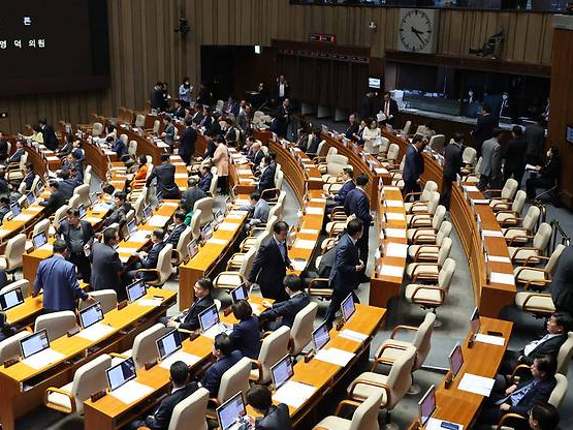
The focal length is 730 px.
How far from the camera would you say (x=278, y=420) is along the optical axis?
5.70 m

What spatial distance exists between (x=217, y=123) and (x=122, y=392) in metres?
13.3

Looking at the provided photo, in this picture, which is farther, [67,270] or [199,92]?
[199,92]

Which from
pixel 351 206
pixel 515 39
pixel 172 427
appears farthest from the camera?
pixel 515 39

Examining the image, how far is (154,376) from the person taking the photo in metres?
7.12

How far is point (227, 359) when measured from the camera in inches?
272

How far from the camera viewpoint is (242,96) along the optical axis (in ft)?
94.3

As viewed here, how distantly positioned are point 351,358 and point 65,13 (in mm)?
18274

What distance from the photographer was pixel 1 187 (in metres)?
15.1

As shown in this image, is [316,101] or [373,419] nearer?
[373,419]

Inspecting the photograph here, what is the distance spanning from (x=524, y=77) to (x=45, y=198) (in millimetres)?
12060

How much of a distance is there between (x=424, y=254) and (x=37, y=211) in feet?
25.0

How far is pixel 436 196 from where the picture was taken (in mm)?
12787

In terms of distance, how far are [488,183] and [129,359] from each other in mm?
10023

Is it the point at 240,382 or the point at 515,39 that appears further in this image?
the point at 515,39

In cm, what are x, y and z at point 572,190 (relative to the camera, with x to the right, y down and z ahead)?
(562, -48, 1453)

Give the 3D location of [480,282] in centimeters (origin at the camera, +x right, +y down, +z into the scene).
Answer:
(251, 87, 953)

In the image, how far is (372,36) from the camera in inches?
884

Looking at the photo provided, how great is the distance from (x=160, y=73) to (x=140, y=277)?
16.1 meters

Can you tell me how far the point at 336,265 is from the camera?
869 cm

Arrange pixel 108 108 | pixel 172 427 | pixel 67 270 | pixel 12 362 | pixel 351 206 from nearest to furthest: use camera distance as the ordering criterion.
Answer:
pixel 172 427, pixel 12 362, pixel 67 270, pixel 351 206, pixel 108 108

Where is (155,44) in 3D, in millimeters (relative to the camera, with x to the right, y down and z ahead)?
(-4507, -5837, 25095)

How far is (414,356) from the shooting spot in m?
7.10
